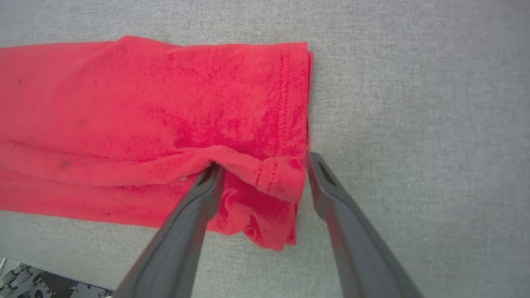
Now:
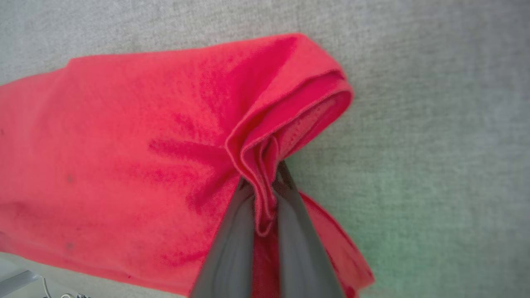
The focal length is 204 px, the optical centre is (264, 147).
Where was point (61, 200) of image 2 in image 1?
[51, 146]
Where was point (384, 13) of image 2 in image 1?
[318, 51]
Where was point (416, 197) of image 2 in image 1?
[330, 155]
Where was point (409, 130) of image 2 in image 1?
[327, 114]
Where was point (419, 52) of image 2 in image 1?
[334, 73]
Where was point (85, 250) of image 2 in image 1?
[58, 194]
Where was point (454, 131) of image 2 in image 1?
[350, 117]
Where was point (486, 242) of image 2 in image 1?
[371, 189]
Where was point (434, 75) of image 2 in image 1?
[340, 86]
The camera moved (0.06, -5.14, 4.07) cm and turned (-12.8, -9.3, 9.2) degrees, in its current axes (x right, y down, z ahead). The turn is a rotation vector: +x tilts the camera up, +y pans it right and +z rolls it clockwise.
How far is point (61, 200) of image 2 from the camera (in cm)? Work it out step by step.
In image 1: (51, 146)
Lens distortion: too large to triangulate
Estimated depth ≈ 13.8 cm
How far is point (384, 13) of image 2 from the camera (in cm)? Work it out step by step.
In image 1: (318, 51)
Lens distortion: small
With the camera's turn undone = (318, 51) rotated by (12.8, 9.3, -9.2) degrees = (343, -33)
Parallax in y = -33 − 13 = -46 px
Pixels from centre = -33 − 147 = -180 px
Depth = (focal length × move down − pixels from centre × move ahead) / parallax = (204 × (-5.14) − (-180) × 4.07) / (-46) = (-1048.56 − (-732.6)) / (-46) = -315.96 / (-46) = 6.9 cm
